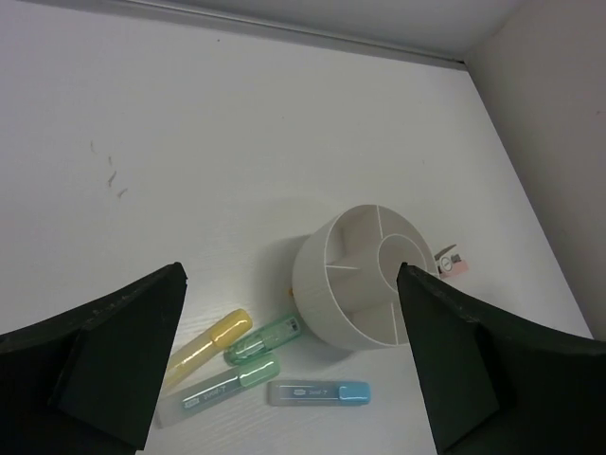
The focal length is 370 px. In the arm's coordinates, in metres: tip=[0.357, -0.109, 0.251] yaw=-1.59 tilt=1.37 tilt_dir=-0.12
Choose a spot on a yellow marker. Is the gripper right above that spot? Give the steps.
Yellow marker: pixel (218, 338)
Where the gripper would land: (179, 355)
Offset right in the picture ≈ 0.031 m
Offset up in the picture ≈ 0.015 m
Picture right, in the arm's axes = (cos(yaw), sin(yaw)) = (cos(-1.59), sin(-1.59)) = (-0.019, -1.000)
Picture up, in the arm's axes = (-sin(yaw), cos(yaw)) = (1.000, -0.019)
Move = offset right × picture right + offset up × picture up = 0.031 × (-0.019, -1.000) + 0.015 × (1.000, -0.019) = (0.014, -0.031) m
Goal = tip + move = (0.357, -0.109) + (0.014, -0.031) = (0.371, -0.140) m
Distance to move = √(0.014² + (-0.031)²) = 0.034 m
Lined up (within 0.02 m)? 0.034 ≥ 0.02, so no
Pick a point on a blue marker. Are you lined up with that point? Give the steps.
Blue marker: pixel (285, 392)
Where the gripper would land: (179, 355)
Offset right in the picture ≈ 0.108 m
Offset up in the picture ≈ -0.031 m
Picture right, in the arm's axes = (cos(yaw), sin(yaw)) = (cos(-1.59), sin(-1.59)) = (-0.019, -1.000)
Picture up, in the arm's axes = (-sin(yaw), cos(yaw)) = (1.000, -0.019)
Move = offset right × picture right + offset up × picture up = 0.108 × (-0.019, -1.000) + (-0.031) × (1.000, -0.019) = (-0.033, -0.107) m
Goal = tip + move = (0.357, -0.109) + (-0.033, -0.107) = (0.324, -0.216) m
Distance to move = √((-0.033)² + (-0.107)²) = 0.112 m
Lined up (within 0.02 m)? 0.112 ≥ 0.02, so no
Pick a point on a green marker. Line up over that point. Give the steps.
Green marker: pixel (272, 336)
Where the gripper would land: (179, 355)
Offset right in the picture ≈ 0.089 m
Offset up in the picture ≈ 0.023 m
Picture right, in the arm's axes = (cos(yaw), sin(yaw)) = (cos(-1.59), sin(-1.59)) = (-0.019, -1.000)
Picture up, in the arm's axes = (-sin(yaw), cos(yaw)) = (1.000, -0.019)
Move = offset right × picture right + offset up × picture up = 0.089 × (-0.019, -1.000) + 0.023 × (1.000, -0.019) = (0.021, -0.089) m
Goal = tip + move = (0.357, -0.109) + (0.021, -0.089) = (0.378, -0.198) m
Distance to move = √(0.021² + (-0.089)²) = 0.091 m
Lined up to begin with (within 0.02 m)? 0.091 ≥ 0.02, so no
